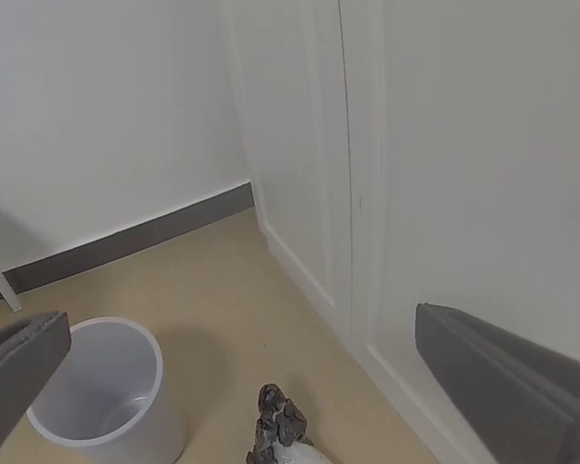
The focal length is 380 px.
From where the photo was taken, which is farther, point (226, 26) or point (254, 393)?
point (254, 393)

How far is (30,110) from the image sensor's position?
72.2 cm

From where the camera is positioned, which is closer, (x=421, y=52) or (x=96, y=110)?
(x=421, y=52)

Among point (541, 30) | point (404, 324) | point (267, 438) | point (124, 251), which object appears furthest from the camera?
point (124, 251)

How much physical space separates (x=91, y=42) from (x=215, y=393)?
2.693 feet

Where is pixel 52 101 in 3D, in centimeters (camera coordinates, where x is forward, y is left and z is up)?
(73.8, 56.1, 28.6)

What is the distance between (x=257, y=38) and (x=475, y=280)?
17.80 inches

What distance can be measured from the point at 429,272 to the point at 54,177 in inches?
34.79

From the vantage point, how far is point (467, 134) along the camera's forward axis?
29.0 cm

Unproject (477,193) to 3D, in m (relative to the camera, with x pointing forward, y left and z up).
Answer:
(0.312, -0.161, 0.027)

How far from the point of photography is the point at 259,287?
975 millimetres

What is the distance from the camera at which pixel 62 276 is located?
101.5 cm

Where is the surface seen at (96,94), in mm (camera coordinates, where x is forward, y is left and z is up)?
(785, 467, 315)

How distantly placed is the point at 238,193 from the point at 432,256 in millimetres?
841

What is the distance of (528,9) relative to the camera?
0.627 feet

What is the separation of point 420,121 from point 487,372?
293 millimetres

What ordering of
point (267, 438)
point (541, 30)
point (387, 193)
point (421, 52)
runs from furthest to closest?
point (267, 438), point (387, 193), point (421, 52), point (541, 30)

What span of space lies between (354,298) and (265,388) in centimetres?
20.0

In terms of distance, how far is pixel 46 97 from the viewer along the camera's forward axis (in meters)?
0.727

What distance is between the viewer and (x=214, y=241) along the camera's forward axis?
1.122 meters

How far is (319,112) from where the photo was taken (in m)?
0.476

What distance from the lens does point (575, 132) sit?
0.685 ft

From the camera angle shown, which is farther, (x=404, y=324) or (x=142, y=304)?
(x=142, y=304)
